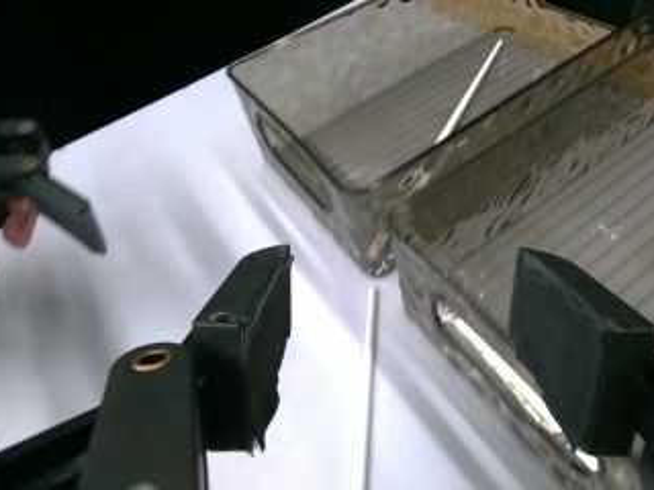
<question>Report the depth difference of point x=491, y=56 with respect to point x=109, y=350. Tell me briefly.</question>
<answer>Around 91 mm deeper.</answer>
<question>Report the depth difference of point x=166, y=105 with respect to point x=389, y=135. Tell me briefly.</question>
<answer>Around 99 mm deeper.</answer>
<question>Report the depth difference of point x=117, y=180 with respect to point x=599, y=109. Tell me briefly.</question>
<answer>Around 142 mm deeper.</answer>
